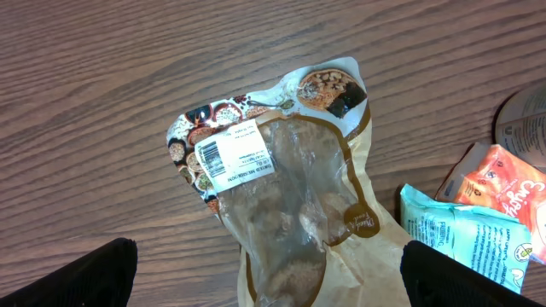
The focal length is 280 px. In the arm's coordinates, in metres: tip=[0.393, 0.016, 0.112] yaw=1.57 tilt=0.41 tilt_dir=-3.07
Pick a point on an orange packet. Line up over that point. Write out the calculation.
Orange packet: pixel (503, 192)
Where the gripper would land: (275, 201)
Offset right in the image ≈ 0.148 m
Offset up in the image ≈ 0.008 m
Image right, in the arm's axes = (cos(yaw), sin(yaw)) = (cos(1.57), sin(1.57)) = (0.001, 1.000)
Image up, in the arm's axes = (-sin(yaw), cos(yaw)) = (-1.000, 0.001)
Move = offset right × image right + offset up × image up = 0.148 × (0.001, 1.000) + 0.008 × (-1.000, 0.001) = (-0.008, 0.148) m
Goal = tip + move = (0.393, 0.016) + (-0.008, 0.148) = (0.385, 0.164) m
Distance to move = √((-0.008)² + 0.148²) = 0.148 m
Lined up to begin with (within 0.02 m)? 0.148 ≥ 0.02, so no
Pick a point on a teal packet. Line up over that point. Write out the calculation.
Teal packet: pixel (451, 239)
Where the gripper would land: (275, 201)
Offset right in the image ≈ 0.111 m
Offset up in the image ≈ -0.021 m
Image right, in the arm's axes = (cos(yaw), sin(yaw)) = (cos(1.57), sin(1.57)) = (0.001, 1.000)
Image up, in the arm's axes = (-sin(yaw), cos(yaw)) = (-1.000, 0.001)
Move = offset right × image right + offset up × image up = 0.111 × (0.001, 1.000) + (-0.021) × (-1.000, 0.001) = (0.021, 0.111) m
Goal = tip + move = (0.393, 0.016) + (0.021, 0.111) = (0.414, 0.127) m
Distance to move = √(0.021² + 0.111²) = 0.113 m
Lined up to begin with (within 0.02 m)? 0.113 ≥ 0.02, so no
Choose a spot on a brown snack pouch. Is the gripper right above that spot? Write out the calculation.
Brown snack pouch: pixel (300, 192)
Where the gripper would land: (275, 201)
Offset right in the image ≈ 0.017 m
Offset up in the image ≈ 0.007 m
Image right, in the arm's axes = (cos(yaw), sin(yaw)) = (cos(1.57), sin(1.57)) = (0.001, 1.000)
Image up, in the arm's axes = (-sin(yaw), cos(yaw)) = (-1.000, 0.001)
Move = offset right × image right + offset up × image up = 0.017 × (0.001, 1.000) + 0.007 × (-1.000, 0.001) = (-0.007, 0.017) m
Goal = tip + move = (0.393, 0.016) + (-0.007, 0.017) = (0.386, 0.033) m
Distance to move = √((-0.007)² + 0.017²) = 0.018 m
Lined up (within 0.02 m)? 0.018 < 0.02, so yes
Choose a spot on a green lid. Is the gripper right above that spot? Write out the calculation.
Green lid: pixel (525, 119)
Where the gripper would land: (275, 201)
Offset right in the image ≈ 0.162 m
Offset up in the image ≈ 0.056 m
Image right, in the arm's axes = (cos(yaw), sin(yaw)) = (cos(1.57), sin(1.57)) = (0.001, 1.000)
Image up, in the arm's axes = (-sin(yaw), cos(yaw)) = (-1.000, 0.001)
Move = offset right × image right + offset up × image up = 0.162 × (0.001, 1.000) + 0.056 × (-1.000, 0.001) = (-0.056, 0.162) m
Goal = tip + move = (0.393, 0.016) + (-0.056, 0.162) = (0.337, 0.178) m
Distance to move = √((-0.056)² + 0.162²) = 0.171 m
Lined up (within 0.02 m)? 0.171 ≥ 0.02, so no
